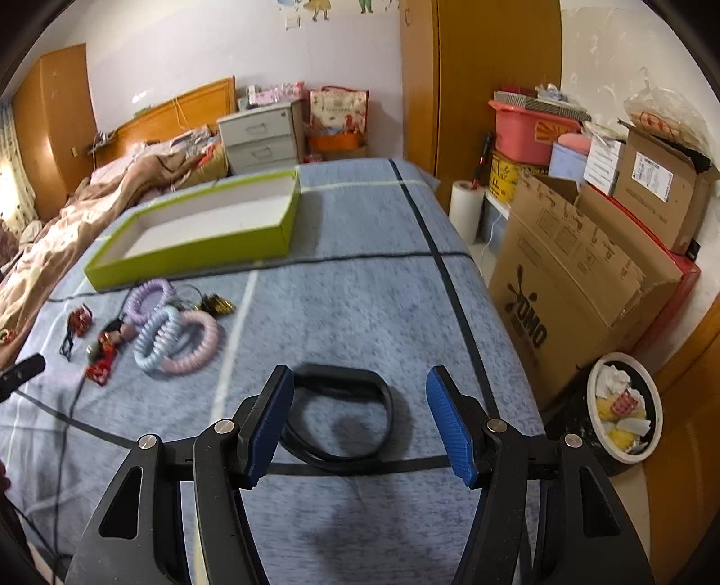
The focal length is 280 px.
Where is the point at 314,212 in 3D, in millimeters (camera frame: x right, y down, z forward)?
(-49, -101, 296)

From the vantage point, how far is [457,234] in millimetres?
252

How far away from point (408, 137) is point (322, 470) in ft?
5.414

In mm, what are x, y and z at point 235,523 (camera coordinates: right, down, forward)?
(-26, 47, 41)

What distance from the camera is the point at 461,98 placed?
756mm

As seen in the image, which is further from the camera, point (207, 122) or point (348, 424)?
point (207, 122)

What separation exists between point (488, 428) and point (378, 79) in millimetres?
1866

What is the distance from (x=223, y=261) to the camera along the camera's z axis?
233 mm

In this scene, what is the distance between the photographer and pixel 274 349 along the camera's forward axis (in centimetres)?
16.9

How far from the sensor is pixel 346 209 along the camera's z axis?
0.960 ft

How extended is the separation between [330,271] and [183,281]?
143 millimetres

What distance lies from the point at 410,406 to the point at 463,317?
0.075 metres

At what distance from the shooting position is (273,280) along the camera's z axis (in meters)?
0.217

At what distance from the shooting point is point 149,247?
0.282 m

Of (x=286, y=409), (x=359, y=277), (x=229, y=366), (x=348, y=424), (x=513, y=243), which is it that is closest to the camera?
(x=286, y=409)

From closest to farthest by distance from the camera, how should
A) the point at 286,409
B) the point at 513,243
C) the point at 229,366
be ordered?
the point at 286,409 → the point at 229,366 → the point at 513,243

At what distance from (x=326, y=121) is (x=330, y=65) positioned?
16.07 inches

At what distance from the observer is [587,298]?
38.0cm

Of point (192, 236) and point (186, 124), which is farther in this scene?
point (186, 124)

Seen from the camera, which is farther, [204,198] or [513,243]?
[513,243]

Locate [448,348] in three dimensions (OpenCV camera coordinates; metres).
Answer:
(0.055, 0.028, 0.162)

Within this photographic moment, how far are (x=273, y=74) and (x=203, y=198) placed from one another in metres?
1.602

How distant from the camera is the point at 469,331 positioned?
17.0 cm
